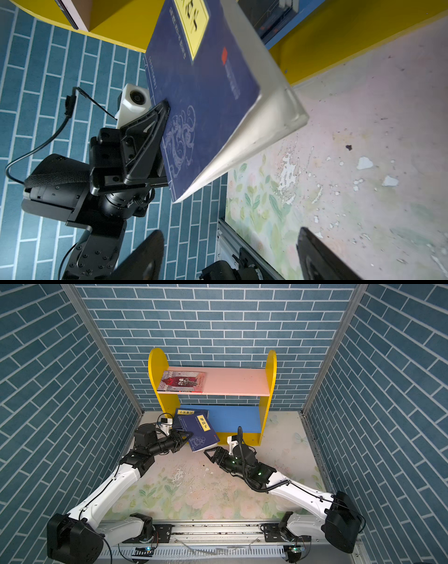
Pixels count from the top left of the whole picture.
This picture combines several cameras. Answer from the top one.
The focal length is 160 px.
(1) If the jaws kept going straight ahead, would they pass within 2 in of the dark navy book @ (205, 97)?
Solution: no
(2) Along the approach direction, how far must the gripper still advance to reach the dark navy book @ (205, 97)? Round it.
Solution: 0.04 m along the approach axis.
